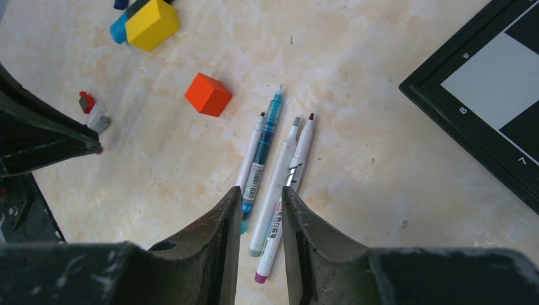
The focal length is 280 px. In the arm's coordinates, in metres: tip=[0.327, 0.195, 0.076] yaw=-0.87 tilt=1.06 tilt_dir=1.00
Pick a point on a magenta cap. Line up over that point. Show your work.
Magenta cap: pixel (259, 277)
Spot straight below the gripper: (304, 190)
Gap right in the image: about -0.035 m
Gap up in the image: about -0.066 m
Image right, in the arm's axes = (cos(yaw), sin(yaw)) = (cos(-0.87), sin(-0.87)) = (0.645, -0.764)
Image up, in the arm's axes = (-sin(yaw), cos(yaw)) = (0.764, 0.645)
Move = gap right * image right + gap up * image up = -0.035 * (0.645, -0.764) + (-0.066) * (0.764, 0.645) = (-0.073, -0.016) m
Target = tip + move = (0.327, 0.195) + (-0.073, -0.016) = (0.254, 0.179) m
Length of the move = sqrt((-0.073)^2 + (-0.016)^2) = 0.075 m
Lined up to begin with (within 0.02 m)? 0.075 >= 0.02, so no
